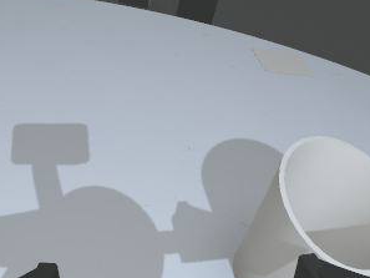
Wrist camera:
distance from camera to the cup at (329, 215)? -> 224 mm
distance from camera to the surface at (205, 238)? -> 247 mm
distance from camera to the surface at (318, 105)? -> 403 mm
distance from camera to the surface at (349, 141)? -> 370 mm
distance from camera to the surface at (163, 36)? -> 424 mm
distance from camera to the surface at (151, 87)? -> 349 mm
